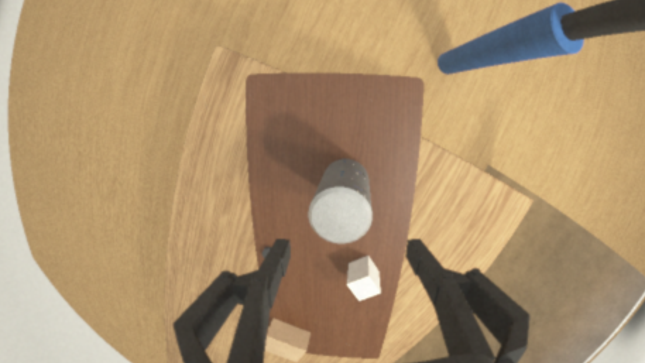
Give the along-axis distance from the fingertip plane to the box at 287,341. Estimated 230 mm.
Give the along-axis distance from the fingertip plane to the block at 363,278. Estimated 189 mm.
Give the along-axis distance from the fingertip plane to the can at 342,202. Estimated 111 mm.
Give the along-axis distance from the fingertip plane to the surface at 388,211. Estimated 232 mm.
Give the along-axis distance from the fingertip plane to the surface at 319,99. Estimated 227 mm.
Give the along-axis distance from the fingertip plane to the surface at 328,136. Estimated 231 mm.
